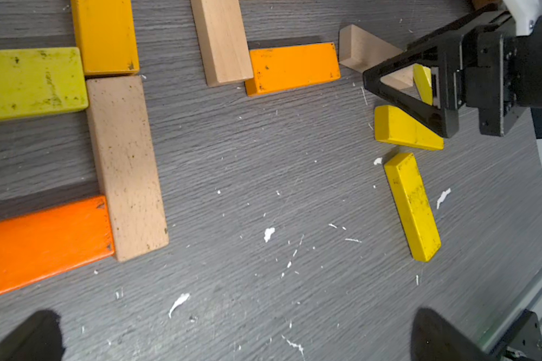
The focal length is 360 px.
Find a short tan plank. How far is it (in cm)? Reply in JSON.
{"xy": [117, 113], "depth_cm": 19.2}
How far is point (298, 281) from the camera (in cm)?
26.7
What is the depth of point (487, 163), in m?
0.451
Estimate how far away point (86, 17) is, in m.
0.189
